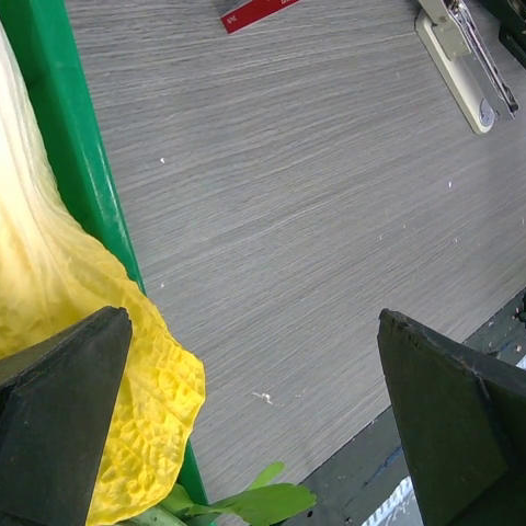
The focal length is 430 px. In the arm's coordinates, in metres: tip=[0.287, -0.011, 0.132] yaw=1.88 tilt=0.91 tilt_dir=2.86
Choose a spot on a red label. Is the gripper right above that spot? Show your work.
Red label: pixel (235, 22)
Going straight down, the gripper lands at: (131, 269)
Offset right in the image ~ 0.061 m
Offset up in the image ~ 0.141 m
Image right, in the arm's axes = (cos(yaw), sin(yaw)) = (cos(1.88), sin(1.88)) = (-0.304, 0.953)
Image up, in the arm's axes = (-sin(yaw), cos(yaw)) = (-0.953, -0.304)
Move = offset right * image right + offset up * image up = 0.061 * (-0.304, 0.953) + 0.141 * (-0.953, -0.304) = (-0.153, 0.015) m
Goal = tip + move = (0.287, -0.011) + (-0.153, 0.015) = (0.134, 0.004) m
Distance to move = sqrt((-0.153)**2 + 0.015**2) = 0.154 m
Lined up (within 0.02 m)? 0.154 >= 0.02, so no
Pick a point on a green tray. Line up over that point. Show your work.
Green tray: pixel (37, 26)
Going straight down, the gripper lands at: (131, 269)
Offset right in the image ~ -0.052 m
Offset up in the image ~ 0.101 m
Image right, in the arm's axes = (cos(yaw), sin(yaw)) = (cos(1.88), sin(1.88)) = (-0.304, 0.953)
Image up, in the arm's axes = (-sin(yaw), cos(yaw)) = (-0.953, -0.304)
Move = offset right * image right + offset up * image up = -0.052 * (-0.304, 0.953) + 0.101 * (-0.953, -0.304) = (-0.080, -0.080) m
Goal = tip + move = (0.287, -0.011) + (-0.080, -0.080) = (0.207, -0.091) m
Distance to move = sqrt((-0.080)**2 + (-0.080)**2) = 0.113 m
Lined up before the move (within 0.02 m)? 0.113 >= 0.02, so no
